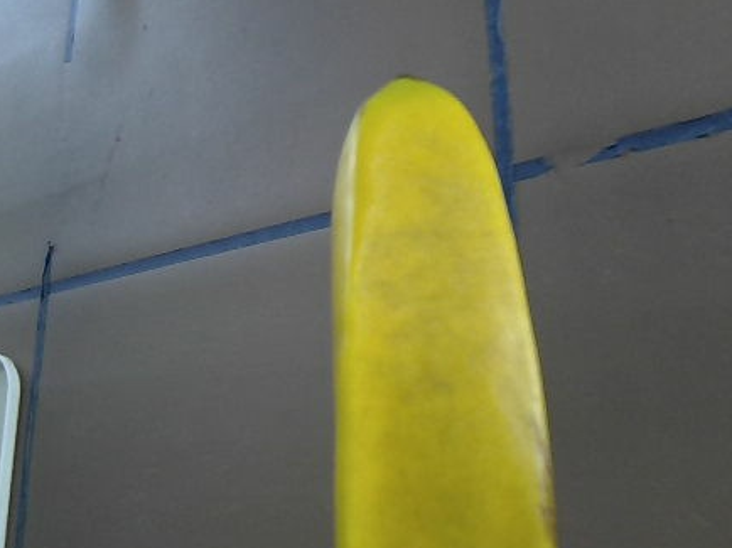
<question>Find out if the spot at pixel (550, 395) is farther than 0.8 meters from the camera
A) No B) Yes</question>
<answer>A</answer>
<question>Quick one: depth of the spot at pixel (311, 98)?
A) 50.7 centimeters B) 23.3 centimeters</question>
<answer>A</answer>
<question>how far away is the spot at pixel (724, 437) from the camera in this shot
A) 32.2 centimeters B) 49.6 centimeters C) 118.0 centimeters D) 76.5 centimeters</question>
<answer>A</answer>
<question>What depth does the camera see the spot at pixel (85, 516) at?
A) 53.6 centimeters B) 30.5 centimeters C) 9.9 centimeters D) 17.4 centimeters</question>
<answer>A</answer>
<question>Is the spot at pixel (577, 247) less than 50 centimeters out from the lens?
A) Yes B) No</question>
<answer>A</answer>
